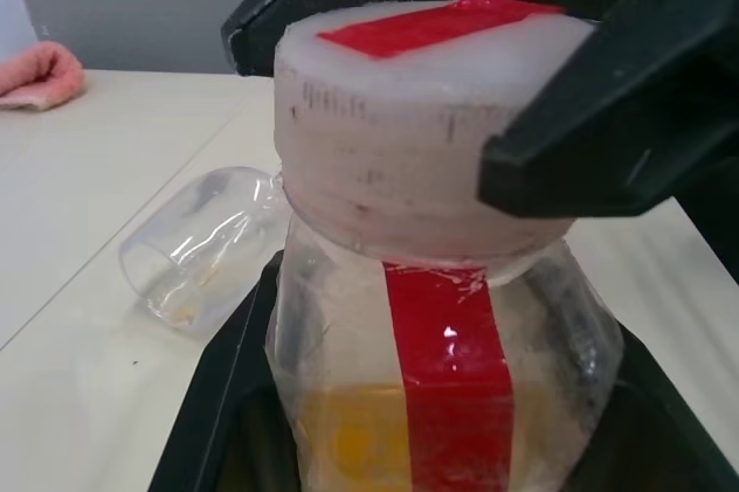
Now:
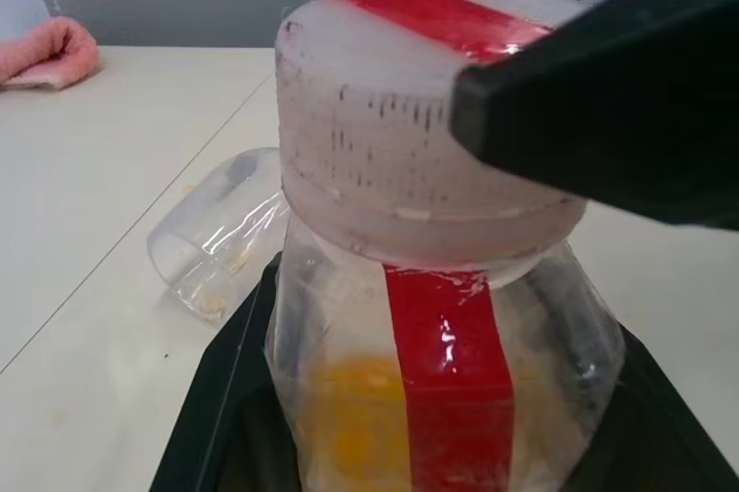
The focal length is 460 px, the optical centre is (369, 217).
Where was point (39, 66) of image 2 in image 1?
[24, 87]
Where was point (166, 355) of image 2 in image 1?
[135, 362]
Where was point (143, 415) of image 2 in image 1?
[108, 419]
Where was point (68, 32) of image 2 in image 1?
[55, 55]
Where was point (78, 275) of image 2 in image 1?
[53, 287]
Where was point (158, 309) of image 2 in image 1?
[129, 319]
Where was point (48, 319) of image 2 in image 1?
[20, 329]
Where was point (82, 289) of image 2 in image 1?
[55, 300]
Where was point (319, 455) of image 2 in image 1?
moved
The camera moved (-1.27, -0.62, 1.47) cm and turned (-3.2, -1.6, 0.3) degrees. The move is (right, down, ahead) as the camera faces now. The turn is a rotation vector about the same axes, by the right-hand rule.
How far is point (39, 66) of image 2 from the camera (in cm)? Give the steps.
Same point in image 1: (24, 87)
Lens distortion: too large to triangulate
Depth ≈ 53.1 cm
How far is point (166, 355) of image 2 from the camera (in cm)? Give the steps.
Same point in image 1: (135, 362)
Lens distortion: small
With the camera's turn undone = (135, 362) rotated by (3.2, 1.6, -0.3) degrees = (155, 334)
Parallax in y = 334 − 355 = -21 px
Pixels from centre = 334 − 217 = 117 px
Depth = (focal length × move down − pixels from centre × move ahead) ÷ parallax = (460 × (-0.62) − 117 × 1.47) ÷ (-21) = (-285.2 − 171.99) ÷ (-21) = -457.19 ÷ (-21) = 21.8 cm
